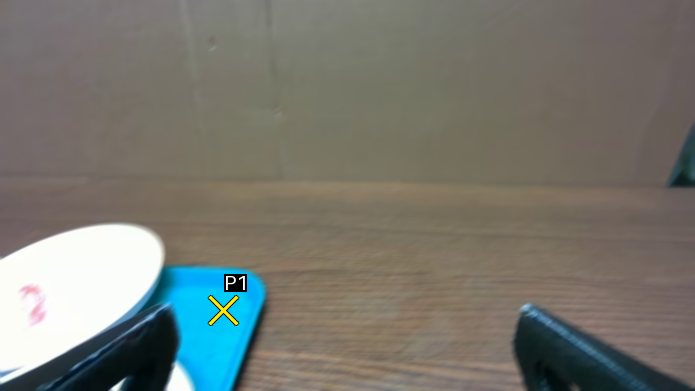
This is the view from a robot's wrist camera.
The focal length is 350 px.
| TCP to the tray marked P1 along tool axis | 0.198 metres |
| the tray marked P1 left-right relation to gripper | left |
